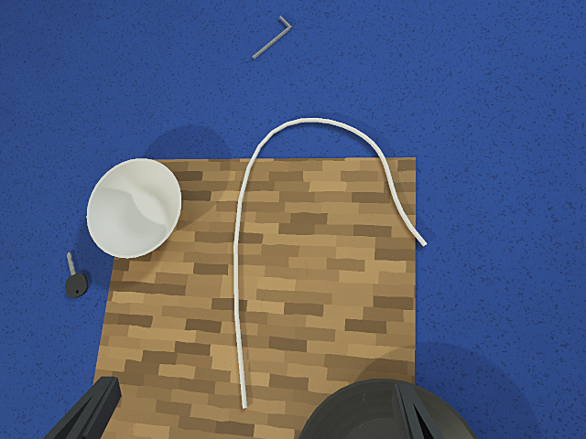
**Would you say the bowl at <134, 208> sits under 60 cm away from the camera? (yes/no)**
Yes.

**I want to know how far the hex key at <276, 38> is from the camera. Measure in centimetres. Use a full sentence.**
The hex key at <276, 38> appears at a camera distance of 53 cm.

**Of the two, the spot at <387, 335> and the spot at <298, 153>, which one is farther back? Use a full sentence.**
For the spot at <387, 335> versus the spot at <298, 153>, the deeper object is the spot at <298, 153>.

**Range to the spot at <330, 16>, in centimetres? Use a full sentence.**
Looking through the camera, the spot at <330, 16> is about 52 cm away.

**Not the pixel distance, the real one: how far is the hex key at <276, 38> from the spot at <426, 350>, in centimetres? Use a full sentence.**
From the hex key at <276, 38> to the spot at <426, 350> it is 40 cm.

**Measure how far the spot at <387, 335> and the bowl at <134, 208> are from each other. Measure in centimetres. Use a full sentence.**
The segment joining the spot at <387, 335> and the bowl at <134, 208> has a length of 32 cm.

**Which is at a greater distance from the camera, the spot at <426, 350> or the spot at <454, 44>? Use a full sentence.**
Of the spot at <426, 350> and the spot at <454, 44>, the more remote from the camera is the spot at <454, 44>.

